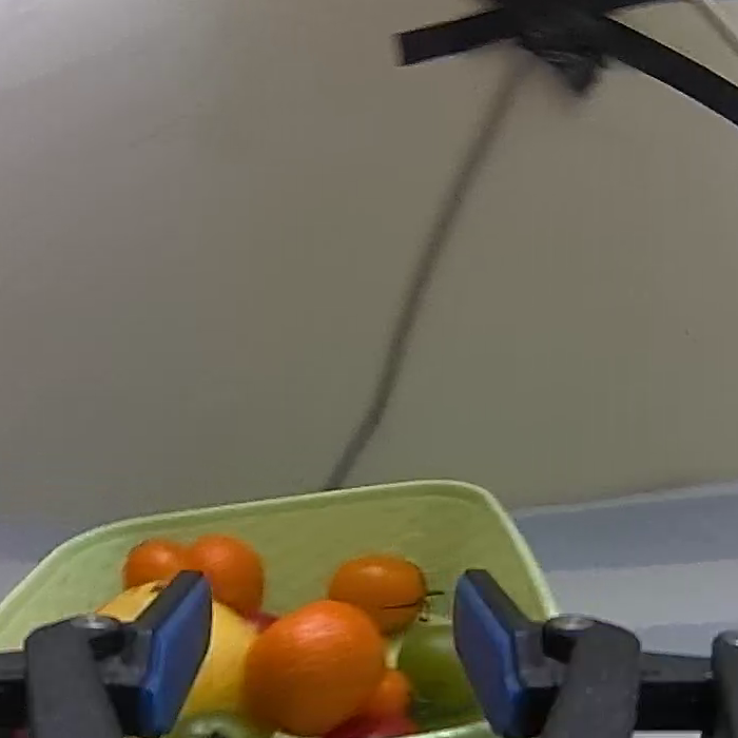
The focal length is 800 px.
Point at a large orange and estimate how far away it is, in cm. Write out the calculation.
Location: (315, 665)
Endpoints: (250, 715), (372, 623)
Span in pixels = √((372 - 250)² + (715 - 623)²) = 153 px
True span ≈ 3.9 cm
Distance = focal length × true span / span in pixels = 800 × 3.9 / 153 = 20.4 cm
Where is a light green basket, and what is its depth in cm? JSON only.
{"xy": [450, 527], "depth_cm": 30.1}
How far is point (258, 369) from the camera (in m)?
0.45
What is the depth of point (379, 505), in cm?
31.3
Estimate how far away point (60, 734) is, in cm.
7.0
